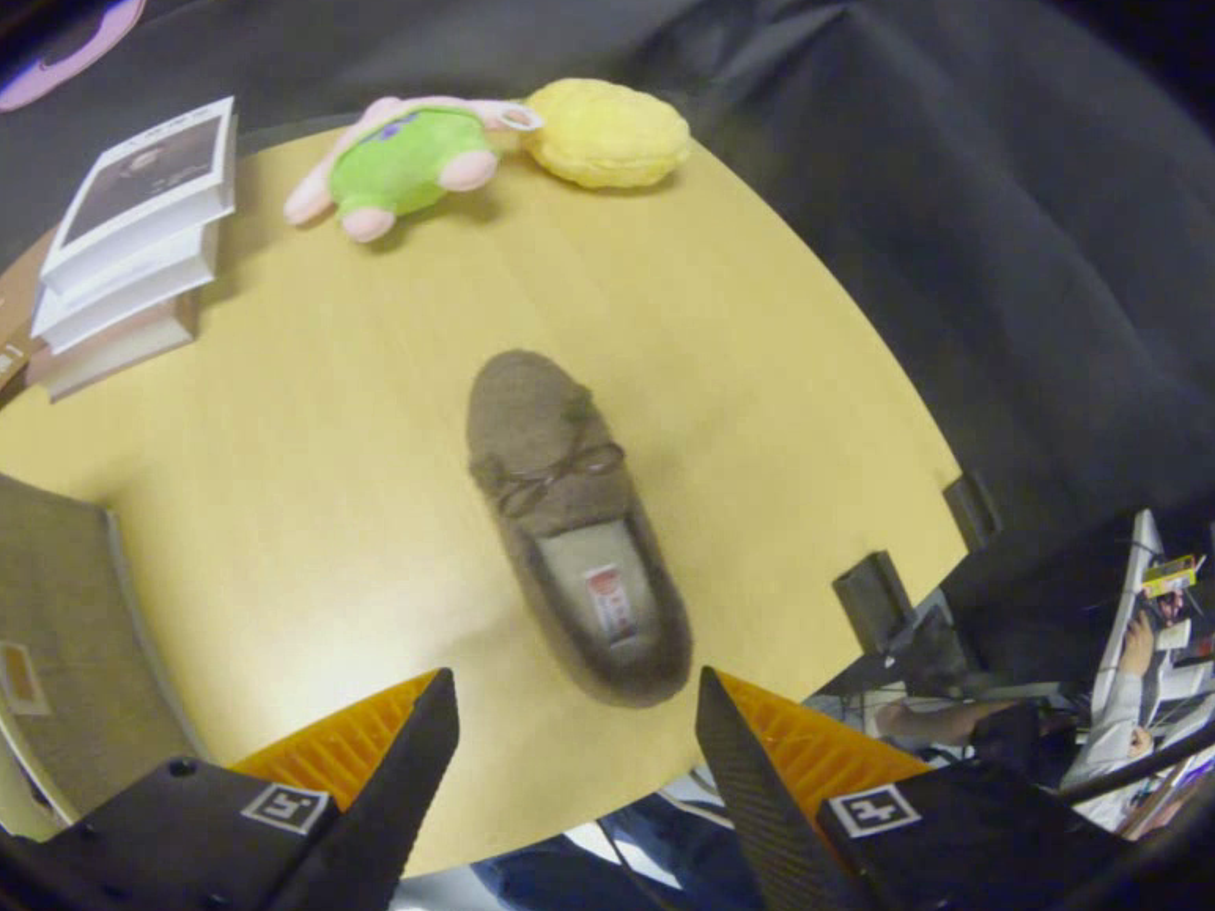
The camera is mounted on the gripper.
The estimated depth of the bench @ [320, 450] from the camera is 305 millimeters.
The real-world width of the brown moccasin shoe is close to 74 millimeters.
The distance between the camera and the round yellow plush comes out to 356 millimeters.
